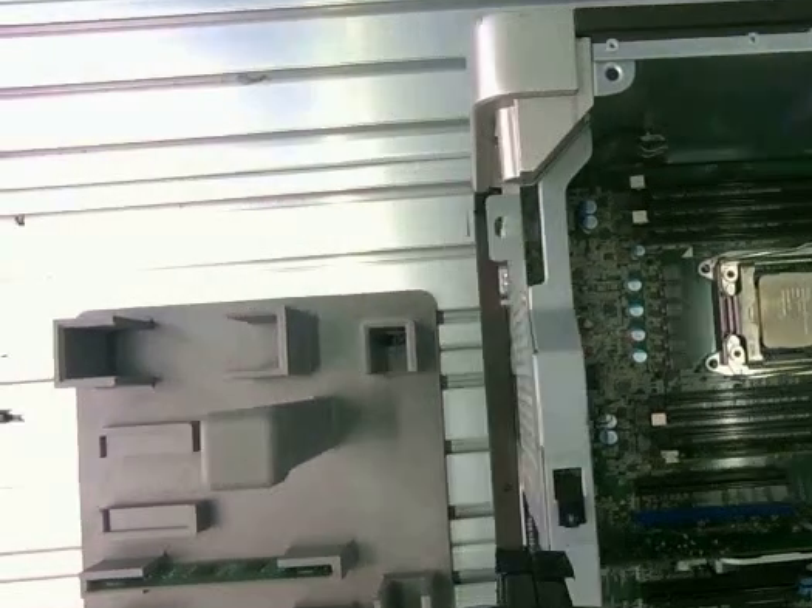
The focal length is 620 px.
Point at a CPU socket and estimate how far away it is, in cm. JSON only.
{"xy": [784, 302], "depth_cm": 35.5}
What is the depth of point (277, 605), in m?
0.36
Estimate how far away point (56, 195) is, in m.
0.37
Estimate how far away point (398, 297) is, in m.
0.37
